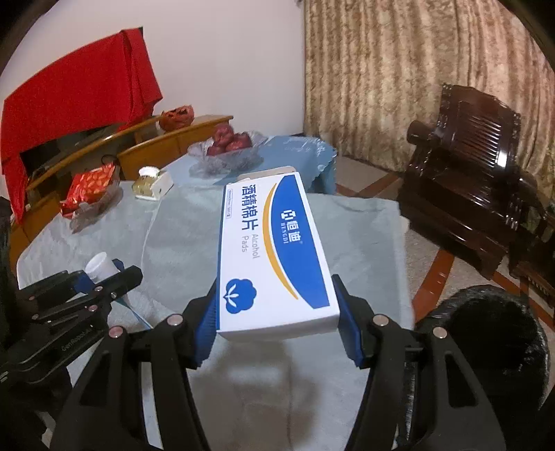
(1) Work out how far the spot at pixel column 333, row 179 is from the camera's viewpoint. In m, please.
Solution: 1.044
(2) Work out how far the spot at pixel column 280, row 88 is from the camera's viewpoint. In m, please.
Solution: 1.884
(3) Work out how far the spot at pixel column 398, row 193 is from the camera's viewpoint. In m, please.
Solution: 1.107
